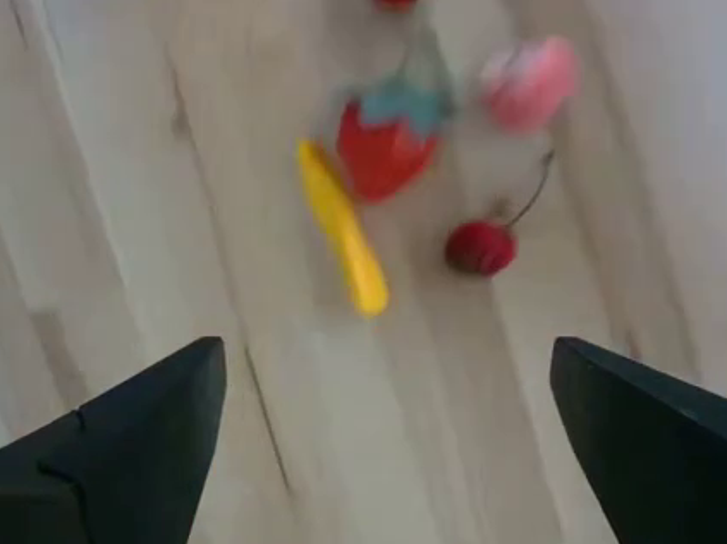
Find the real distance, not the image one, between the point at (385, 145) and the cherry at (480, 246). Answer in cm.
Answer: 4.6
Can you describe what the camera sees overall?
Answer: A few small, colourful items lie scattered on a pale wood-grain surface, including a long yellow object, a red one with a blue-green top, a pink rounded one and a dark red round one with a thin stem. Part of another red item shows at the top edge. Two dark gripper fingers reach in from the lower corners, and the picture is rather blurry.
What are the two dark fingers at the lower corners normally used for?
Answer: They are normally used for grasping and holding objects.
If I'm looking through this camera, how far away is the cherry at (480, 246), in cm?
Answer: 18.3
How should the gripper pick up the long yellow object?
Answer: Close the fingers gently across its narrow sides near the middle, taking care not to bump the red item beside it.
